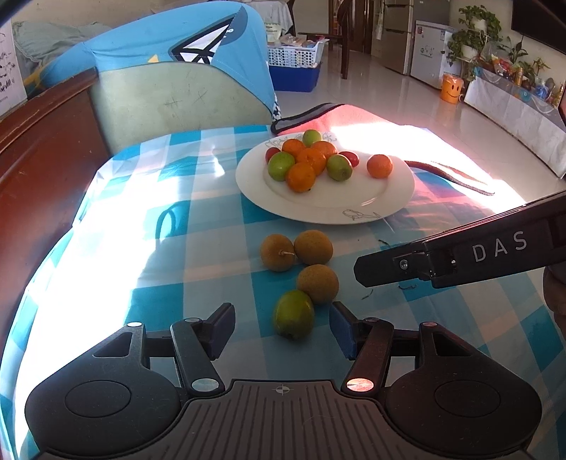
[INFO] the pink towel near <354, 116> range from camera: 37.9 cm
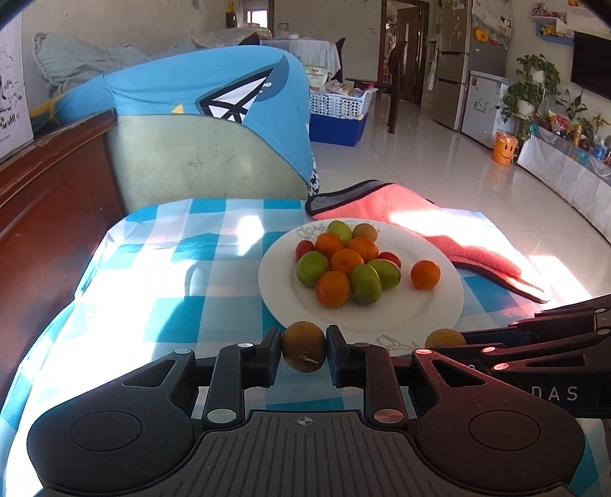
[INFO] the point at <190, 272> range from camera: 29.7 cm
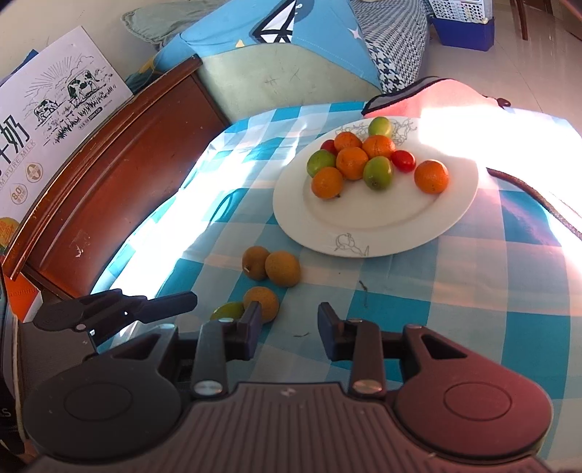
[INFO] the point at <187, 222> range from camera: 36.2 cm
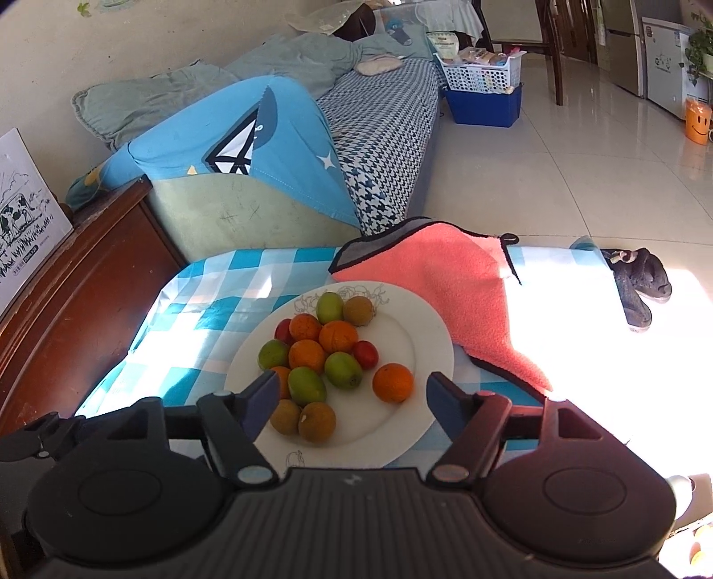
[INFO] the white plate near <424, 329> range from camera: 27.7 cm
